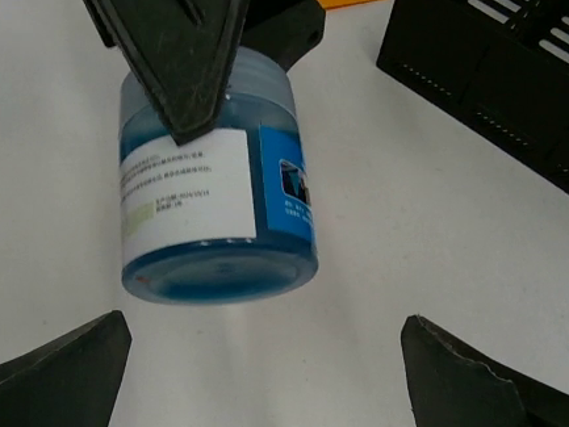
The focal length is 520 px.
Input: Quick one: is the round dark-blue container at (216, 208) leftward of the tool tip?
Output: yes
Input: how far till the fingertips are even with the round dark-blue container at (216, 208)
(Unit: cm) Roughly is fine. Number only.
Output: 2
